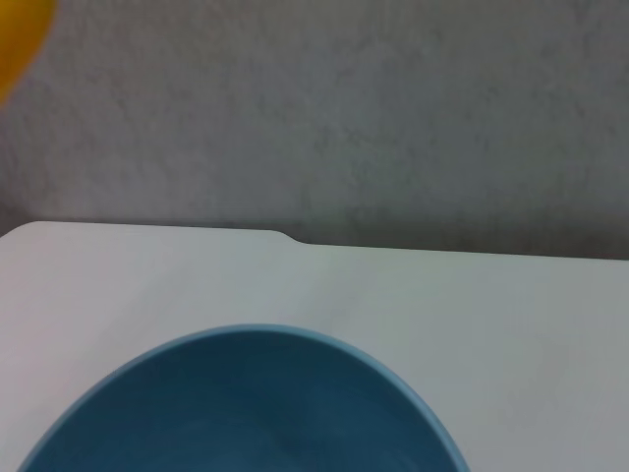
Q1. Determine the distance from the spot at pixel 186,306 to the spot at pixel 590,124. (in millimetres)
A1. 376 millimetres

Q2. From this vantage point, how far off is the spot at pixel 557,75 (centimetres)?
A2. 46.7 centimetres

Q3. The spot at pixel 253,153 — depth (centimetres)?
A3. 62.9 centimetres

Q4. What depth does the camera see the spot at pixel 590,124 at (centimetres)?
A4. 47.7 centimetres

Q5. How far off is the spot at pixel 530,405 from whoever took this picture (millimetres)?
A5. 374 millimetres

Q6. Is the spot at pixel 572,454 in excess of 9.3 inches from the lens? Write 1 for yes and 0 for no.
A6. 1

